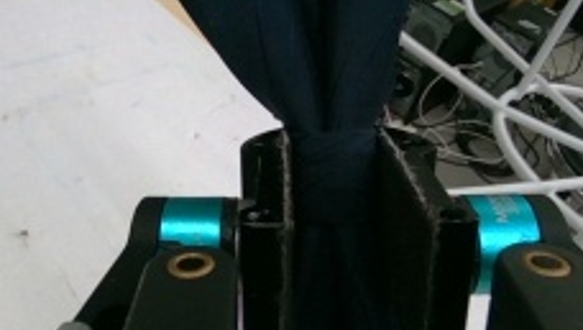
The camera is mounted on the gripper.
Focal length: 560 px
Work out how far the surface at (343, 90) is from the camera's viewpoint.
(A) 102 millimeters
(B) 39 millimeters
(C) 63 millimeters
A
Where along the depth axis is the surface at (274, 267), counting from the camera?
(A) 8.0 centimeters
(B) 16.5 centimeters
A
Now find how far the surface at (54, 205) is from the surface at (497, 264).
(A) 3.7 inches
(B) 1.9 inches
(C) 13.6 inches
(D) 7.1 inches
C
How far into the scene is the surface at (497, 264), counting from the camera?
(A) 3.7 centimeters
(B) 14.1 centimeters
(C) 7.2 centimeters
C
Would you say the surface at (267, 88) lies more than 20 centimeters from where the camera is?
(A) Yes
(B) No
B
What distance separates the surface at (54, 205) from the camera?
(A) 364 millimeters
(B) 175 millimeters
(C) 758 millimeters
A
